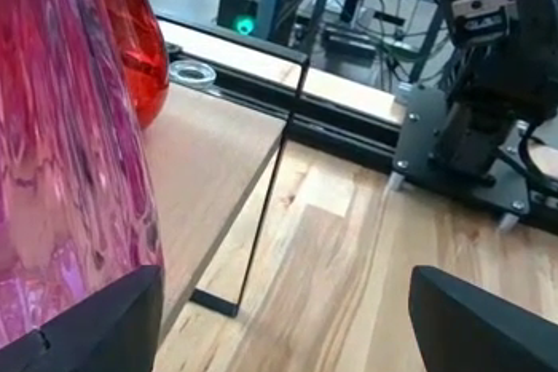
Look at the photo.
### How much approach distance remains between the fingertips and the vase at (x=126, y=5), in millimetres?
Something like 102 mm.

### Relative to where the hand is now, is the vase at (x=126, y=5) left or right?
Left, judging by the image.

